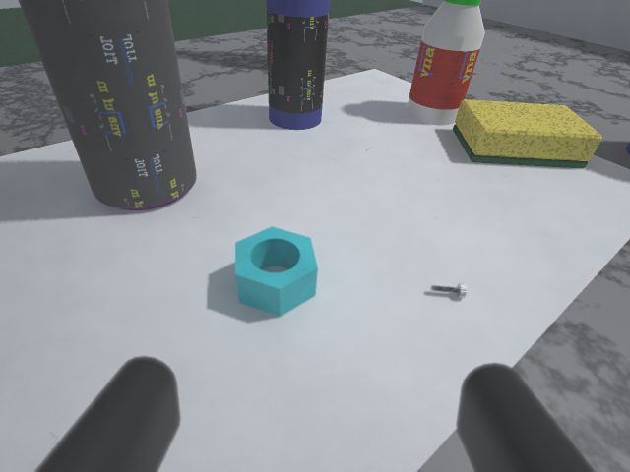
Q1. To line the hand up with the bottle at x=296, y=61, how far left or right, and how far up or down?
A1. left: 1.9 cm; up: 11.1 cm

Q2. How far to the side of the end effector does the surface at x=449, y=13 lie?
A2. right: 10.4 cm

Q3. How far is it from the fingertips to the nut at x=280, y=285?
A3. 8.4 cm

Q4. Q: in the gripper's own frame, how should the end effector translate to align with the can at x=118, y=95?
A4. left: 10.1 cm; up: 7.7 cm

